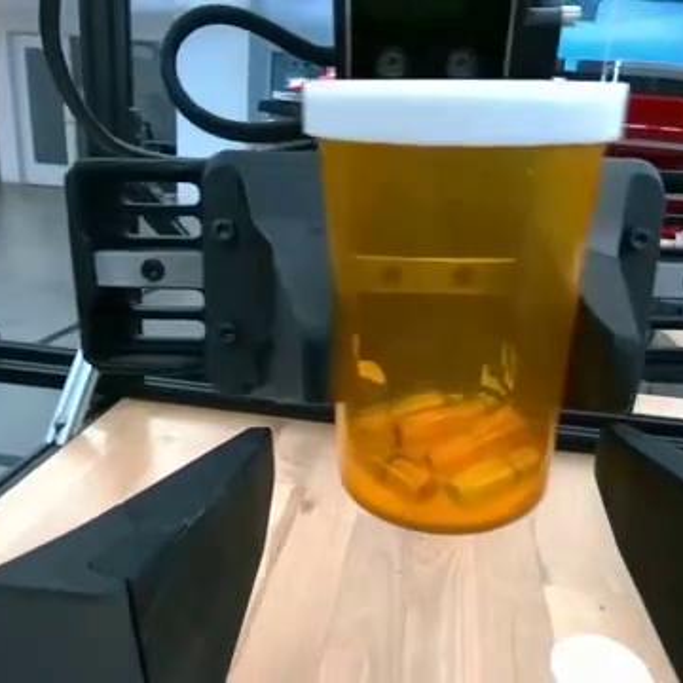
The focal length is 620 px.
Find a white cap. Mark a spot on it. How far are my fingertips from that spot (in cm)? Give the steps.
Where the fingertips would meet: at (433, 449), depth: about 10.9 cm
White cap: at (454, 112), depth: about 7.4 cm
Ahead = object depth - fingertip depth = 7.4 - 10.9 = -3.5 cm
Right of the fingertips: about -0.1 cm
Down from the fingertips: about -4.6 cm
Distance = sqrt(ahead^2 + right^2 + down^2) = sqrt((-3.5)^2 + (-0.1)^2 + (-4.6)^2) = 5.8 cm
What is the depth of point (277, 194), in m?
0.139
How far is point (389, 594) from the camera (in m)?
0.409
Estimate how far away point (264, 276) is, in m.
0.144
